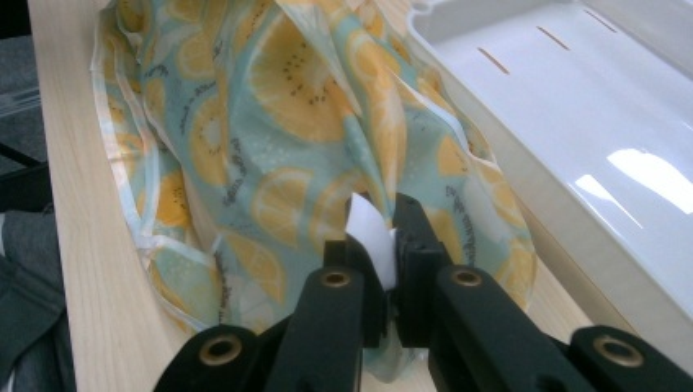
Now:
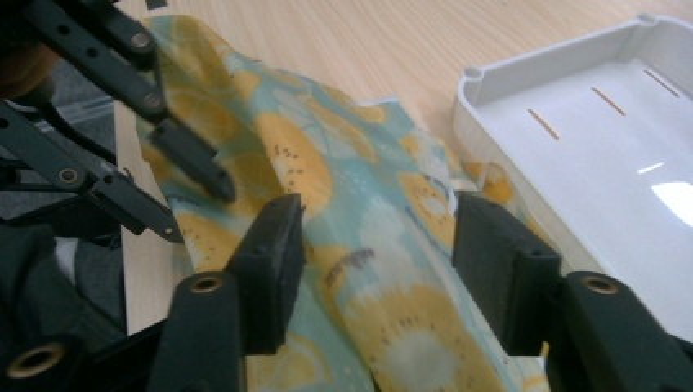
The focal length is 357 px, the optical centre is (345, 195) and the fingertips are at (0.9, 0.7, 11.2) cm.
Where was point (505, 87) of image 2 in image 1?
[455, 25]
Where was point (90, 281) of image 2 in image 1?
[22, 246]
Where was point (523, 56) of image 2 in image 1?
out of view
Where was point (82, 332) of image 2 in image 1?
[14, 298]
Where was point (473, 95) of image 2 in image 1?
[423, 31]
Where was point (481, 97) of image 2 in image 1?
[431, 36]
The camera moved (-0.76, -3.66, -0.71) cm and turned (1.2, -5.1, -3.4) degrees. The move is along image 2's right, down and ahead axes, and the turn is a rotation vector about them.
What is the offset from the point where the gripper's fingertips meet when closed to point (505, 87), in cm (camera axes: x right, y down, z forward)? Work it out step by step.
Same point in image 1: (455, 25)
Lens distortion: small
With the camera's turn undone = (455, 25) rotated by (-1.2, 5.1, 3.4) degrees = (500, 37)
Parallax in y = 37 - 87 = -50 px
Pixels from centre = 37 - 195 = -158 px
Depth = (focal length * move down - pixels from centre * move ahead) / parallax = (357 * (-3.66) - (-158) * (-0.71)) / (-50) = (-1306.62 - 112.18) / (-50) = -1418.8 / (-50) = 28.4 cm
Right of the camera = (x - centre x) * depth / focal length = (505 - 345) * 28.4 / 357 = 12.7 cm
Down from the camera = (y - centre y) * depth / focal length = (87 - 195) * 28.4 / 357 = -8.6 cm
Offset = (right, down, depth) - fingertips = (12.7, -8.6, 28.4) - (0.9, 0.7, 11.2) = (11.8, -9.3, 17.2) cm
Would closing now pinch that exact spot? no
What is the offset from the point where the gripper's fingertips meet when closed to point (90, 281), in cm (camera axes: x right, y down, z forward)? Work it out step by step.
Same point in image 1: (22, 246)
Lens distortion: small
With the camera's turn undone = (22, 246) rotated by (-1.2, 5.1, 3.4) degrees = (72, 233)
Parallax in y = 233 - 281 = -48 px
Pixels from centre = 233 - 195 = 38 px
Depth = (focal length * move down - pixels from centre * move ahead) / parallax = (357 * (-3.66) - 38 * (-0.71)) / (-48) = (-1306.62 - (-26.98)) / (-48) = -1279.64 / (-48) = 26.7 cm
Right of the camera ≈ -19.3 cm
Down from the camera ≈ 6.5 cm
Offset = (right, down, depth) - fingertips = (-19.3, 6.5, 26.7) - (0.9, 0.7, 11.2) = (-20.2, 5.8, 15.5) cm
Would closing now pinch that exact spot? no
